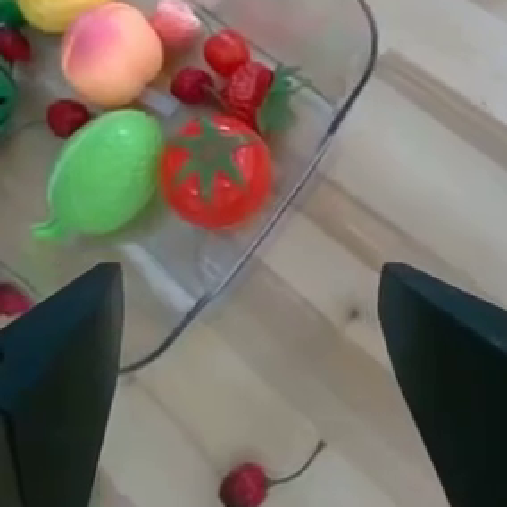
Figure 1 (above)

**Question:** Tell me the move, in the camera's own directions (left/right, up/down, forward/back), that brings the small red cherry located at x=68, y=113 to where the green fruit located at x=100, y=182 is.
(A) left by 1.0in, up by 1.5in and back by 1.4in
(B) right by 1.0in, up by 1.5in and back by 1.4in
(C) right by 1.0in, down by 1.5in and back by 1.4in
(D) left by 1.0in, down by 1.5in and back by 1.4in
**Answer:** (C) right by 1.0in, down by 1.5in and back by 1.4in

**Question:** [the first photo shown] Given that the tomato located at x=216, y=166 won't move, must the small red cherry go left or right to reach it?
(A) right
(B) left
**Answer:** (A) right

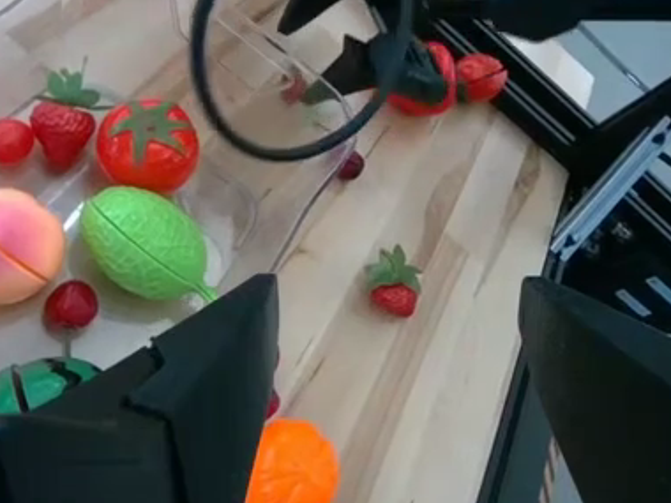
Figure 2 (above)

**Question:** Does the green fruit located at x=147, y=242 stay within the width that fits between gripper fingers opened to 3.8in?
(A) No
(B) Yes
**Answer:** (B) Yes

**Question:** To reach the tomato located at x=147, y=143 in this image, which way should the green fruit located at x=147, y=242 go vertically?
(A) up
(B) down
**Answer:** (A) up

